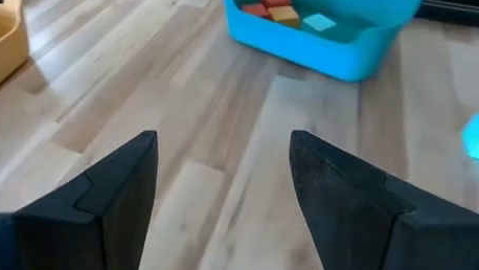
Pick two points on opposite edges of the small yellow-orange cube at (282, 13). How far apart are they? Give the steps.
Actual size ≈ 4.2 cm
Endpoints: (268, 9), (299, 19)
Size in pixels = √((299 − 268)² + (19 − 9)²) = 33 px
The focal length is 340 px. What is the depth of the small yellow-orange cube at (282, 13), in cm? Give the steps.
Distance from the camera = focal length × actual size ÷ size in pixels = 340 × 4.2 ÷ 33 = 43.3 cm
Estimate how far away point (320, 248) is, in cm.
8.7
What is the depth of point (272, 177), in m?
0.281
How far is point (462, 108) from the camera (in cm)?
33.9
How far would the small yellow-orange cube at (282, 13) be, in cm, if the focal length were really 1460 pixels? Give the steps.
Distance from the camera = focal length × actual size ÷ size in pixels = 1460 × 4.2 ÷ 33 = 185.8 cm
